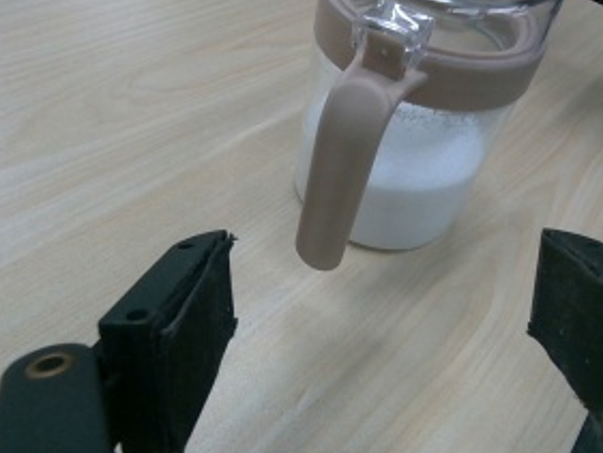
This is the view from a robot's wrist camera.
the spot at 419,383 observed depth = 164 millimeters
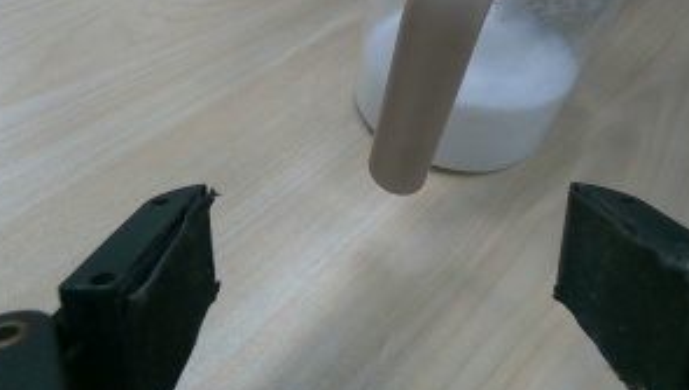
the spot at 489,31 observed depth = 140 millimeters
